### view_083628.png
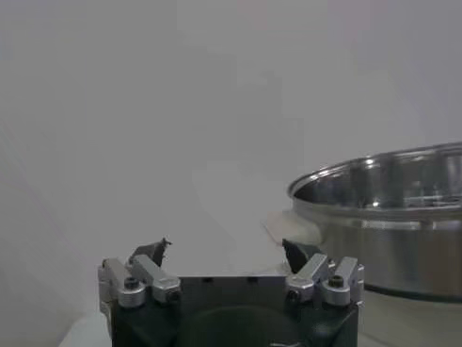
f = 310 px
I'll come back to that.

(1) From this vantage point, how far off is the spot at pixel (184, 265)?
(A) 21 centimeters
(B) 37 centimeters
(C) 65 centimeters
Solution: C
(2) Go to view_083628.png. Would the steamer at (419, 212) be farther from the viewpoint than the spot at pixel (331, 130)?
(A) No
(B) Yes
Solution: A
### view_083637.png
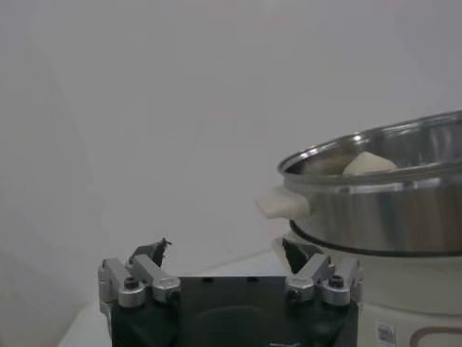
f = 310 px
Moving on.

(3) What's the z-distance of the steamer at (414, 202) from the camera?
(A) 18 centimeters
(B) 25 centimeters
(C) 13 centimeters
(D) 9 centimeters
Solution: B
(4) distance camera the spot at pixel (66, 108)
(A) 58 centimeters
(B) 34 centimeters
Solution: A
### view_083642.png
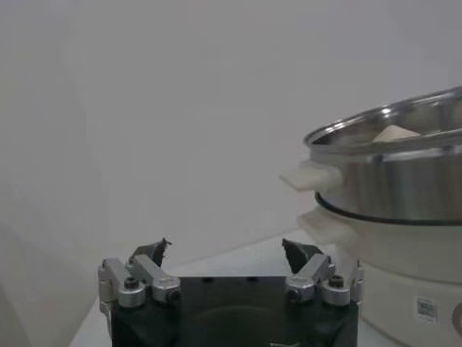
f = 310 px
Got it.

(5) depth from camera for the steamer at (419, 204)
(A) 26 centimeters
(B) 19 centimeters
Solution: A
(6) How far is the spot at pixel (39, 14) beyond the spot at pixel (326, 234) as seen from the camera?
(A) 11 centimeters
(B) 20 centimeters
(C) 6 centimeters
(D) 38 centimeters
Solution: B
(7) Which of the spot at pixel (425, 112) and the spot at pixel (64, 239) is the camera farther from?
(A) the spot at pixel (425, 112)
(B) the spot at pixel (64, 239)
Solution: B
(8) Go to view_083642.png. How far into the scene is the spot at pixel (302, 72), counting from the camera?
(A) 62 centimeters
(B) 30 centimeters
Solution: A
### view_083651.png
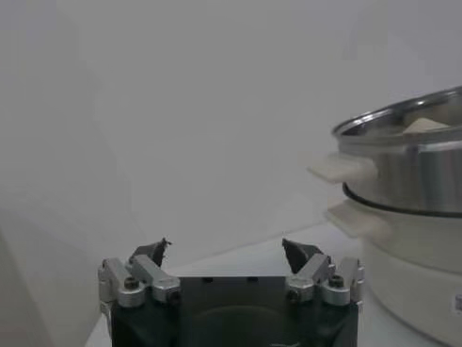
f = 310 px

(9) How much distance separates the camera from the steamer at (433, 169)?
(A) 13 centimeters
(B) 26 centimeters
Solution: B
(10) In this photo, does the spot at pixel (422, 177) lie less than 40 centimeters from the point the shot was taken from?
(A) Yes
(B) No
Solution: A
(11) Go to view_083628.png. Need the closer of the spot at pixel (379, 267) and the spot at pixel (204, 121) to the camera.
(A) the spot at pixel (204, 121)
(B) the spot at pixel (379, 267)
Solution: B
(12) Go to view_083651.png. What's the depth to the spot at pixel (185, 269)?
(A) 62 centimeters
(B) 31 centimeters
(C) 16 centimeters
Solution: A
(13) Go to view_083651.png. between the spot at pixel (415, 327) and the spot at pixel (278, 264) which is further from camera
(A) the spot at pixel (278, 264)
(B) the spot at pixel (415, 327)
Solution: A
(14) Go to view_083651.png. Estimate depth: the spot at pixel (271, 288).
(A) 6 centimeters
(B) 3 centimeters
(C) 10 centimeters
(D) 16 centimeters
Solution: D
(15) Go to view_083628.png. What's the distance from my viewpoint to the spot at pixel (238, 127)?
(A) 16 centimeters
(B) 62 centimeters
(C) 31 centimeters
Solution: B
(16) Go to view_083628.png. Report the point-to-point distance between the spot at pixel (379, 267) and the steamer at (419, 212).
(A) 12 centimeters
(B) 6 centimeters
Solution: B
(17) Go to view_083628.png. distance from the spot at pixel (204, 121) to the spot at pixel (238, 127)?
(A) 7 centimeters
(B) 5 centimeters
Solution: A
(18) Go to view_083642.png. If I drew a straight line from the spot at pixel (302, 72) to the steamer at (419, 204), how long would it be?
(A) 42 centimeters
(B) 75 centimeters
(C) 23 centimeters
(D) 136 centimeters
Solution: A
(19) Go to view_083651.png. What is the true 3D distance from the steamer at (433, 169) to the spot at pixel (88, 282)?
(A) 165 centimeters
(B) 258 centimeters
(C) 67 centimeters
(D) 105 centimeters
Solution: C
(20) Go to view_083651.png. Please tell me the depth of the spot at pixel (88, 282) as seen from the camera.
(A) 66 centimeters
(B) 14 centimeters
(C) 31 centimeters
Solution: A
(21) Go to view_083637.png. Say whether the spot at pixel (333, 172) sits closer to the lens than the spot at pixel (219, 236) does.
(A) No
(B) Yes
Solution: B
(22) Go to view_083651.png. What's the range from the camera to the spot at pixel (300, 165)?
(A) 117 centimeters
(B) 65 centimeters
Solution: B
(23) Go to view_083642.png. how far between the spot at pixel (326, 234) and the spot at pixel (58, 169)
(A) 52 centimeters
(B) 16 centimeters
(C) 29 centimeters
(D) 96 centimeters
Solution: A
